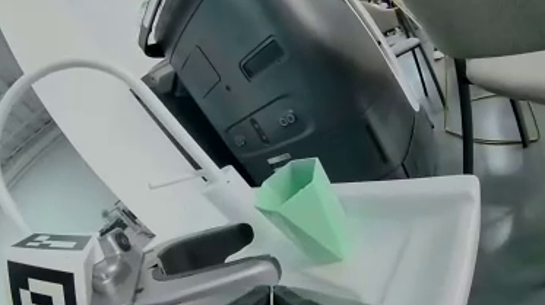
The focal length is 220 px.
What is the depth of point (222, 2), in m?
0.428
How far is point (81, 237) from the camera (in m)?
0.145
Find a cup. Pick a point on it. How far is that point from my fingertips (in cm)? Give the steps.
Where the fingertips would meet: pixel (257, 278), depth ≈ 10.7 cm
Cup: pixel (306, 209), depth ≈ 16.8 cm
Ahead = object depth − fingertip depth = 16.8 − 10.7 = 6.1 cm
Right of the fingertips ≈ 3.4 cm
Down from the fingertips ≈ -2.7 cm
Total distance = √(ahead² + right² + down²) = √(6.1² + 3.4² + (-2.7)²) = 7.5 cm
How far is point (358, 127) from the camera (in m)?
0.506
